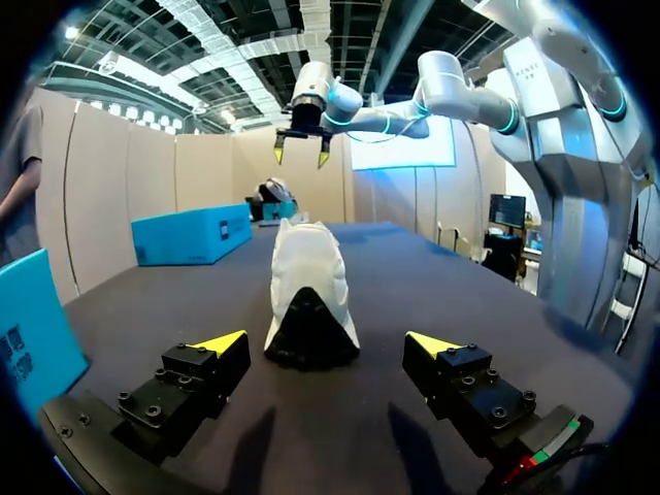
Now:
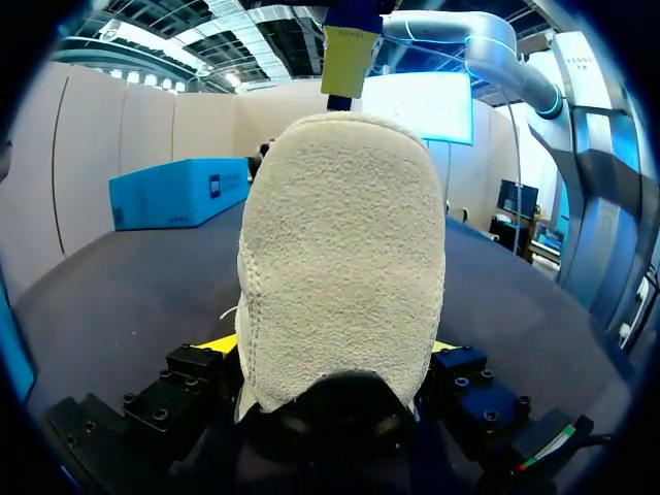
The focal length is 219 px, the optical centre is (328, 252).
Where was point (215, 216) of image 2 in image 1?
[226, 254]
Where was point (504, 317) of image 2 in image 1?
[445, 311]
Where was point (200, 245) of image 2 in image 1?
[219, 277]
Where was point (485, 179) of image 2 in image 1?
[473, 197]
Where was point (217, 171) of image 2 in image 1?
[225, 217]
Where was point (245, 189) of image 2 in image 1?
[249, 229]
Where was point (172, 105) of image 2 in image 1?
[173, 147]
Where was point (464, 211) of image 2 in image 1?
[455, 231]
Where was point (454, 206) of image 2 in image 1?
[445, 227]
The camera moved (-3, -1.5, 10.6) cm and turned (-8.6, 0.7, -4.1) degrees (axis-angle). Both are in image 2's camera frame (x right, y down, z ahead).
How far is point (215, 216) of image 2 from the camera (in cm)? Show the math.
Match in image 1: (226, 254)
Lens distortion: too large to triangulate
Depth ≈ 46.6 cm
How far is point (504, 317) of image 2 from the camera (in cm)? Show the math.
Match in image 1: (445, 311)
Lens distortion: too large to triangulate
Depth ≈ 16.0 cm
